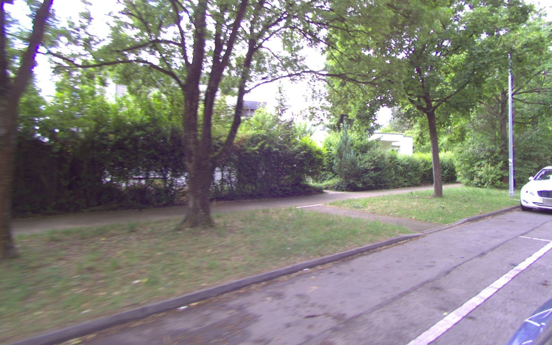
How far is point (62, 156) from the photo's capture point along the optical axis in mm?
9805

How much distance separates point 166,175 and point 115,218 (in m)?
2.40

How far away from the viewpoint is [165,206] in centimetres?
1062

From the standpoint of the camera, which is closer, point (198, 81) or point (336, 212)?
point (198, 81)

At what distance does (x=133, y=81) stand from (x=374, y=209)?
27.0 feet

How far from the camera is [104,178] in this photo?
34.4ft

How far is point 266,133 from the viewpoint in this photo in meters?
12.7

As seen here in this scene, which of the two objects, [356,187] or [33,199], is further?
[356,187]

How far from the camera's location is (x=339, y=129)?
19.9 m

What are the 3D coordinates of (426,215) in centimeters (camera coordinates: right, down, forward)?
(406, 112, 878)

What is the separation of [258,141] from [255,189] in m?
1.85

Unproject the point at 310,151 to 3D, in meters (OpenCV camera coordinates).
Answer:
(1.55, -0.88, 14.27)

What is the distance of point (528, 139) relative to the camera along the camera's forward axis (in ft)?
58.9

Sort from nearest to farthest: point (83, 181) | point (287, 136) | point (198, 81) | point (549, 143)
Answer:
point (198, 81)
point (83, 181)
point (287, 136)
point (549, 143)

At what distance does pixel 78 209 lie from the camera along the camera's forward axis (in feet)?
29.5

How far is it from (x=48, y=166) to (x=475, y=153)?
64.7ft

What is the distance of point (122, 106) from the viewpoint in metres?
9.97

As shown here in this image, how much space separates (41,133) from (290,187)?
8941 mm

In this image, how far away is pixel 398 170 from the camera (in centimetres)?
2018

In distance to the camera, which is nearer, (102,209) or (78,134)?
(78,134)

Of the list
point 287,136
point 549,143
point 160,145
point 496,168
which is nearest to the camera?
point 160,145

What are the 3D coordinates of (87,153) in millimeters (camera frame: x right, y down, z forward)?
(-5212, -518, 8940)

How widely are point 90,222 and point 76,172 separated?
2735mm
